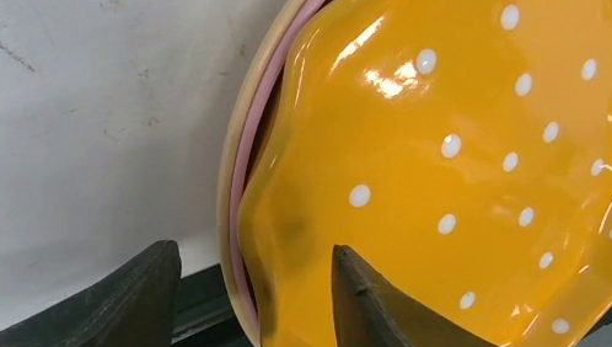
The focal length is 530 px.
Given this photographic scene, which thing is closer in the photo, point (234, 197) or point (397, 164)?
point (234, 197)

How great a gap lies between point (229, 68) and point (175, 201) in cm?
4.7

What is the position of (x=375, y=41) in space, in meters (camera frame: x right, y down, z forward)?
(0.020, -0.038, 0.158)

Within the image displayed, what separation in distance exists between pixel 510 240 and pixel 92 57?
0.559ft

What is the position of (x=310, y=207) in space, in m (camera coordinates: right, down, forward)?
(0.001, 0.011, 0.166)

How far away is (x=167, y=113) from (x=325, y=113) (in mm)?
49

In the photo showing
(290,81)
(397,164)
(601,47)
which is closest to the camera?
(290,81)

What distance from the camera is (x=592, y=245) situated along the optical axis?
0.799ft

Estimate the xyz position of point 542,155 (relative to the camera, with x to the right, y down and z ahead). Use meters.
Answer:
(0.091, -0.007, 0.211)

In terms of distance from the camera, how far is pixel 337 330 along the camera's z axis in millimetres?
126

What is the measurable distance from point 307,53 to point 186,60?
46 mm

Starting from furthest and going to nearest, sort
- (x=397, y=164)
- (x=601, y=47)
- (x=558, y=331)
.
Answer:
(x=558, y=331) → (x=601, y=47) → (x=397, y=164)

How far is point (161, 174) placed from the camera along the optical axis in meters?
0.171

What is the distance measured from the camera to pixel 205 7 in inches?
6.29

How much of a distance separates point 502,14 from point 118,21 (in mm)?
121

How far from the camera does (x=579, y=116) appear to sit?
21.5 cm

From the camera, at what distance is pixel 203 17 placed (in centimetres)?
16.1

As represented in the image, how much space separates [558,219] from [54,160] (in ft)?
0.650

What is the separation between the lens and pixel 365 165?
17.2 centimetres

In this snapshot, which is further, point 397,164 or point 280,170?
point 397,164

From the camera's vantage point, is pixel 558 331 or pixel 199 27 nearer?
pixel 199 27

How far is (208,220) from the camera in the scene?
0.185 metres

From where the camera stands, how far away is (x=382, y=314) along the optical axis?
91mm
